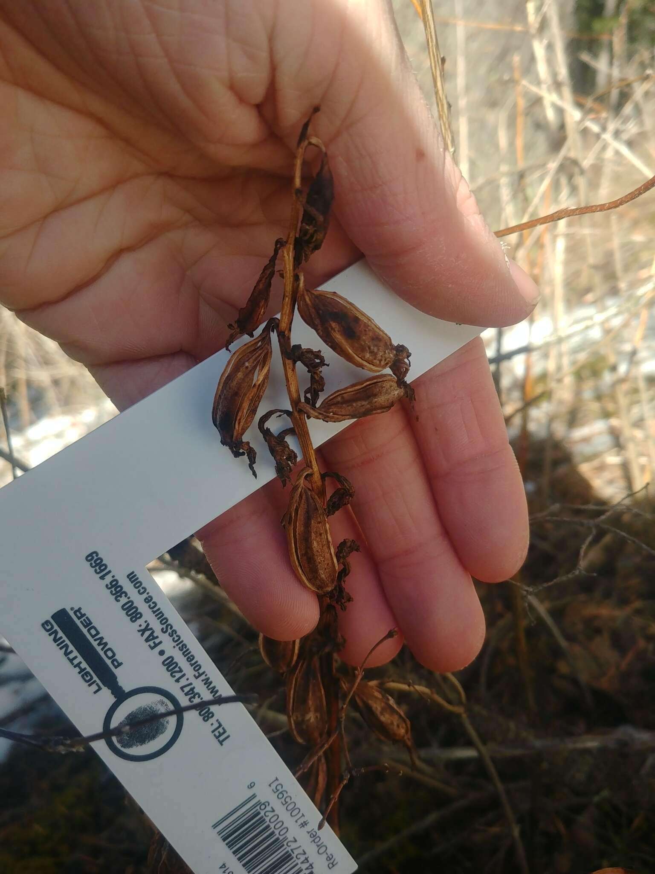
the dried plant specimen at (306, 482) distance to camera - 168 millimetres
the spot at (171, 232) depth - 198 millimetres
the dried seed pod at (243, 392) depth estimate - 160 millimetres
